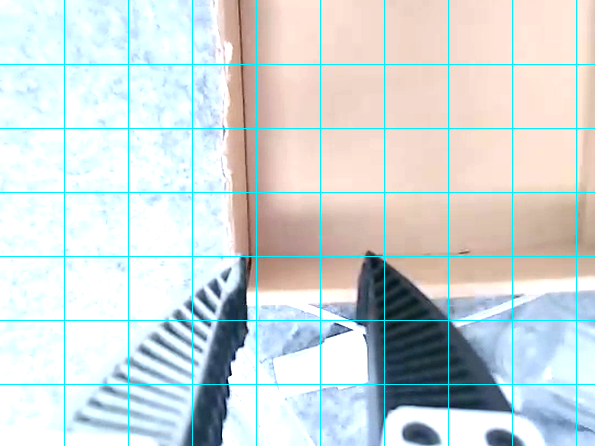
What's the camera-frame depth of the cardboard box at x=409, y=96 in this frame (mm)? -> 199 mm.
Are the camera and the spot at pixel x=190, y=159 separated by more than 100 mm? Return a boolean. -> True
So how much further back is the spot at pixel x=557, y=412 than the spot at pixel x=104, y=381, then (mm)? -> 130 mm.
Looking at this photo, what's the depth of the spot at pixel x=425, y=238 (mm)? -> 209 mm.
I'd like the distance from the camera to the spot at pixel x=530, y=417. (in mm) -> 221 mm.
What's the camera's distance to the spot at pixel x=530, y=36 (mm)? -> 195 mm.
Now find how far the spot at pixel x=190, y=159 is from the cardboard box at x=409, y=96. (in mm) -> 93 mm.
